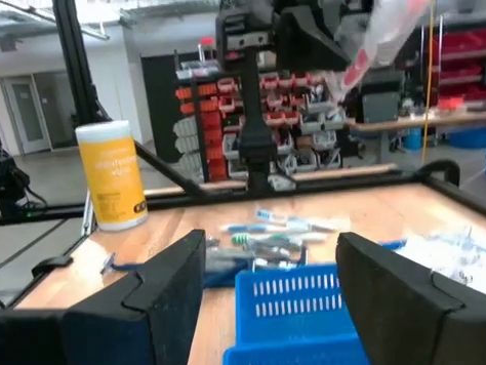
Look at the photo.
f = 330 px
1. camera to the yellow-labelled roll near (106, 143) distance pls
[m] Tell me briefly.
The z-distance from the camera to the yellow-labelled roll near (106, 143) is 0.629 metres.
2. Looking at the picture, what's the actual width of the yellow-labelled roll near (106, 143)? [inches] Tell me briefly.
The breadth of the yellow-labelled roll near (106, 143) is about 3.9 inches.
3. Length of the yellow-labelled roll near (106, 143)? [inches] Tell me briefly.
The length of the yellow-labelled roll near (106, 143) is about 8.3 inches.
